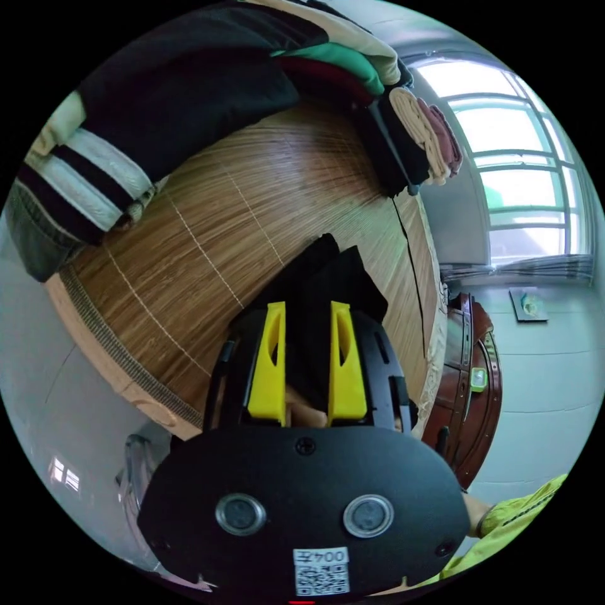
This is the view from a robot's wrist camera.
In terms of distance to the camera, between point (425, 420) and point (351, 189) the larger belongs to point (425, 420).
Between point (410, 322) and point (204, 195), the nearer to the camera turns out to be point (204, 195).
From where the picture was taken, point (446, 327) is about 1429 mm away.
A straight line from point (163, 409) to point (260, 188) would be 265 mm long.
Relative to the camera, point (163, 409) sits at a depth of 117 mm.
